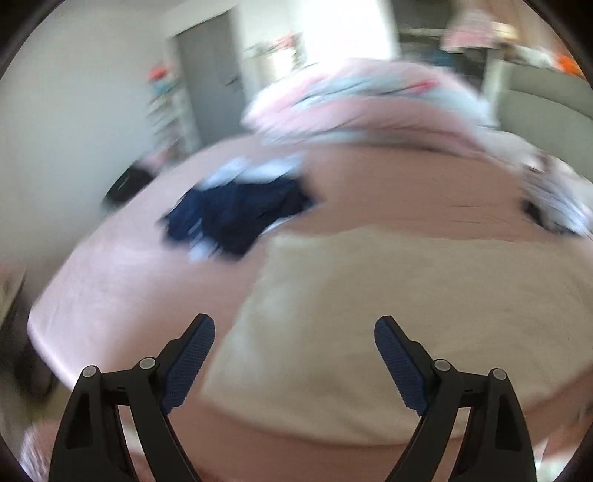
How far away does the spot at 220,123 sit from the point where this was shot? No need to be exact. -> The depth is 87 inches.
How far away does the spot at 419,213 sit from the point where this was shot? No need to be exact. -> The depth is 14 inches.
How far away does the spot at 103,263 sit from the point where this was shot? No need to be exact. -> The depth is 14 inches.
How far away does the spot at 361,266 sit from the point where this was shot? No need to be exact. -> The depth is 11 inches.
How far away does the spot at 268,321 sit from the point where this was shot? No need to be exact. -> The depth is 9 inches.
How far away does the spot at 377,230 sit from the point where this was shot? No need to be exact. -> The depth is 13 inches.
